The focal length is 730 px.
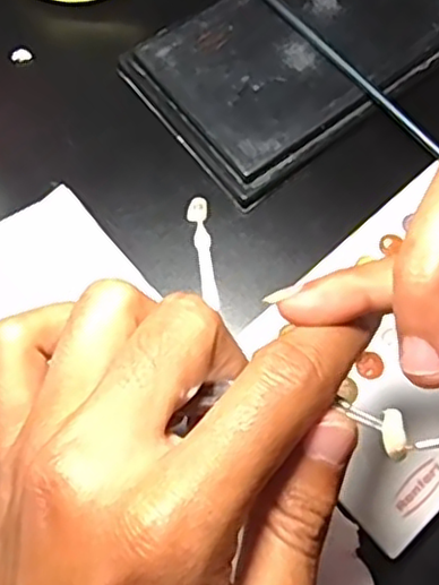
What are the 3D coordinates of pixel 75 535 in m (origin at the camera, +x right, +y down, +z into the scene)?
(-0.030, 0.051, 0.166)

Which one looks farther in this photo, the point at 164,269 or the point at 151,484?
the point at 164,269

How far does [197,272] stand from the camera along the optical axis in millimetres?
295

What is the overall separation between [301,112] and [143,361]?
6.55 inches

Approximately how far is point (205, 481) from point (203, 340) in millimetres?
41

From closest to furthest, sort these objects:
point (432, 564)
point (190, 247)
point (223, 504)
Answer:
1. point (223, 504)
2. point (432, 564)
3. point (190, 247)

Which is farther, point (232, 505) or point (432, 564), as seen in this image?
point (432, 564)

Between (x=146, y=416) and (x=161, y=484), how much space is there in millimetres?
21

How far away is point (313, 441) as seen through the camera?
18.1cm

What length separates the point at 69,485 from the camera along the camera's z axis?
16.9 centimetres

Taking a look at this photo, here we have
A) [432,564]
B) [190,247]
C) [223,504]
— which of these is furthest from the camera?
[190,247]

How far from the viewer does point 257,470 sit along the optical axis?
166 mm

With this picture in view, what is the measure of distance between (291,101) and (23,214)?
0.12m

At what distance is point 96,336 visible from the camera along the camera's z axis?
0.638 feet

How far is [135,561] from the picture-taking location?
0.517 ft

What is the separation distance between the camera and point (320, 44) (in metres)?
0.32

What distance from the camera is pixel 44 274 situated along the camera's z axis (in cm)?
30.1

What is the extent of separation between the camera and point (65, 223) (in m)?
0.31

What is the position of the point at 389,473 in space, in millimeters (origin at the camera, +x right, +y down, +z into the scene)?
(60, 62, 258)

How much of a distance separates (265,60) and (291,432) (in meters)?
0.20

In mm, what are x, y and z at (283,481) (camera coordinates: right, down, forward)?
(16, 45, 181)

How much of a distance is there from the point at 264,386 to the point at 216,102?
17.6 centimetres
